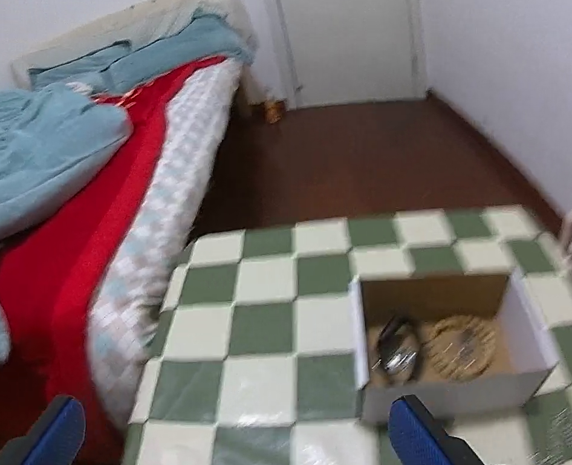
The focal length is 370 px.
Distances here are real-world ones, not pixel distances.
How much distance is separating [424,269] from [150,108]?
0.99 m

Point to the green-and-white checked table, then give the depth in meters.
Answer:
(256, 459), 0.287 meters

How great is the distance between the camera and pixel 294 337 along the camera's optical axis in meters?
0.40

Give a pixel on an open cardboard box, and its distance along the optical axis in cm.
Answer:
[528,317], 29.8 cm

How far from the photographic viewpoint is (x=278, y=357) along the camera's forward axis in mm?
377

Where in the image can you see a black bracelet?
[395, 344]

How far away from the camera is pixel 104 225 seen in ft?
1.86

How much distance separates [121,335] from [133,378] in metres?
0.06

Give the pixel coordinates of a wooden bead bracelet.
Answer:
[459,347]

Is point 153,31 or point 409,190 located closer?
point 409,190

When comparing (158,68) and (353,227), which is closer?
(353,227)

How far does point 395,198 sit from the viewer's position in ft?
4.60

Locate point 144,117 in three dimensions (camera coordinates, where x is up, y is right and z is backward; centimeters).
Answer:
(36.4, -41.5, -103.4)

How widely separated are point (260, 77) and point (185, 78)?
881 mm

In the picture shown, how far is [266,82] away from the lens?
2.25 metres

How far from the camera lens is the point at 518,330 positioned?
31.8cm

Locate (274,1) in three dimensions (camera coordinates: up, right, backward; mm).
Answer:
(1401, -19, -1927)

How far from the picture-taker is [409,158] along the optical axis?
166.0 cm

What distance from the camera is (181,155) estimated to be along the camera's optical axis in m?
0.84

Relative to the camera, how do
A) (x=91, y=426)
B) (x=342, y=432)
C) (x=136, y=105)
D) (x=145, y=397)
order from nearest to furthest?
1. (x=342, y=432)
2. (x=145, y=397)
3. (x=91, y=426)
4. (x=136, y=105)

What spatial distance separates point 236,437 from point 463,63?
2.03 metres
